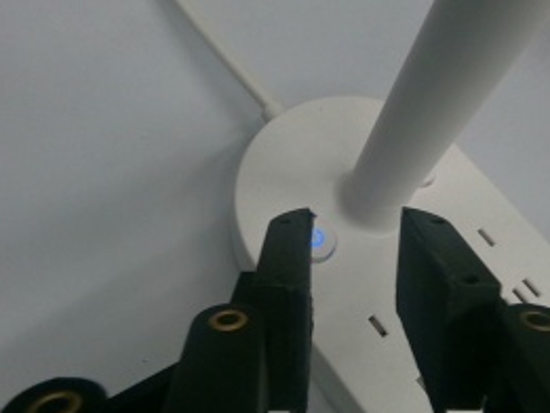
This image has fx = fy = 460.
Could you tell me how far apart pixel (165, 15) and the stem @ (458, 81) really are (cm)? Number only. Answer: 18.5
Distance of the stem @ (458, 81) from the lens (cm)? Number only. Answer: 9.9
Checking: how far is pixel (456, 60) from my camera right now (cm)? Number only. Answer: 9.5
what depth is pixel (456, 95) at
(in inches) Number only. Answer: 4.0
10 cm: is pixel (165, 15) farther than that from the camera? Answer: Yes
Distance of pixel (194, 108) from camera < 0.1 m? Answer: No
